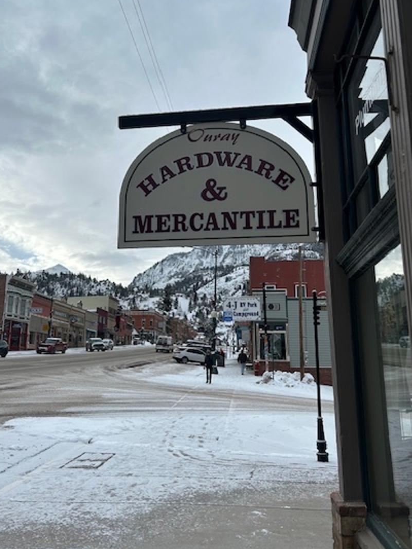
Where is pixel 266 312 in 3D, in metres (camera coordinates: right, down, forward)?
(3.51, 2.21, 29.72)

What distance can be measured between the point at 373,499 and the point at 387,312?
141cm

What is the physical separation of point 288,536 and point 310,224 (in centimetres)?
311

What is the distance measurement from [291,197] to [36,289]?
2569 inches

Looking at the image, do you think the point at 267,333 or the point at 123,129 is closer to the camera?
the point at 123,129

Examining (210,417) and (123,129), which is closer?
(123,129)

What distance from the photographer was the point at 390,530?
10.8ft

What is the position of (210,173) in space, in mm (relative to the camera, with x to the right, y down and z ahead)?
(38, -826, 4143)

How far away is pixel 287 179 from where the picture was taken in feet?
13.4

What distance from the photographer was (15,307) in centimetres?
5825

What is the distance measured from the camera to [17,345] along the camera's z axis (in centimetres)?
5969

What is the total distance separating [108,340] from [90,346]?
5.04m

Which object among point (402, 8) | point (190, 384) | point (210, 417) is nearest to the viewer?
point (402, 8)

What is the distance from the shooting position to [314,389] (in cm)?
2362

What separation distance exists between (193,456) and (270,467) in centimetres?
134

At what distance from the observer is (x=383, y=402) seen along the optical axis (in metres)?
3.46

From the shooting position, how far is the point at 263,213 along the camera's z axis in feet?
13.2

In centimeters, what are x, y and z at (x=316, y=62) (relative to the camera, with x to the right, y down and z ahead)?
(92, -177, 422)

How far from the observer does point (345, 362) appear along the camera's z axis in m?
3.82

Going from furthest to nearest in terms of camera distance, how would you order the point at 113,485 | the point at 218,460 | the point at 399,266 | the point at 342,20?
the point at 218,460
the point at 113,485
the point at 342,20
the point at 399,266

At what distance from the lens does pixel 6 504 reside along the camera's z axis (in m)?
5.86

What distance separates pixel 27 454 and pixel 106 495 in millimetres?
2821
